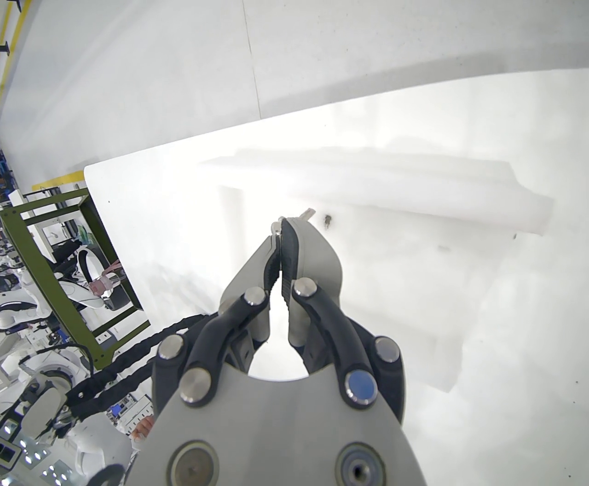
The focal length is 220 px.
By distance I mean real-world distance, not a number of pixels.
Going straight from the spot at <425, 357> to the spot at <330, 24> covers 0.857 metres.
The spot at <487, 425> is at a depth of 0.201 metres.
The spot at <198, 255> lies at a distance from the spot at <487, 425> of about 0.434 metres.
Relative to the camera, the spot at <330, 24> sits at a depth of 0.615 metres.
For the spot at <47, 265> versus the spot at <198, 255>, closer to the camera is the spot at <198, 255>.
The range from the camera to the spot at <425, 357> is 0.204 metres.
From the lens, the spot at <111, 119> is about 1.377 metres away.
